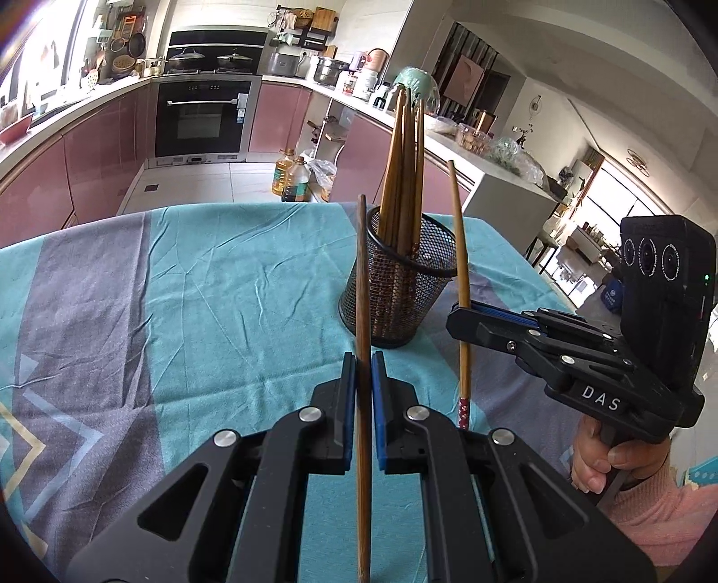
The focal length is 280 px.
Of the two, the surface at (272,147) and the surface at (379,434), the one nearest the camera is the surface at (379,434).
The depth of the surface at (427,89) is 127.7 centimeters.
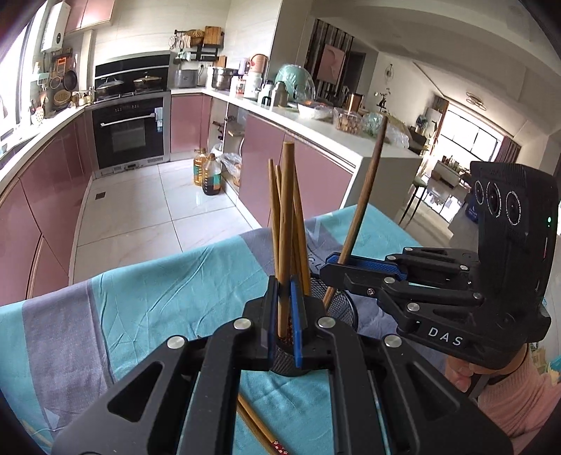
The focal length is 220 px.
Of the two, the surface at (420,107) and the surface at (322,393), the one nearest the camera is the surface at (322,393).
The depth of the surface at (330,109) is 94.1 centimeters.
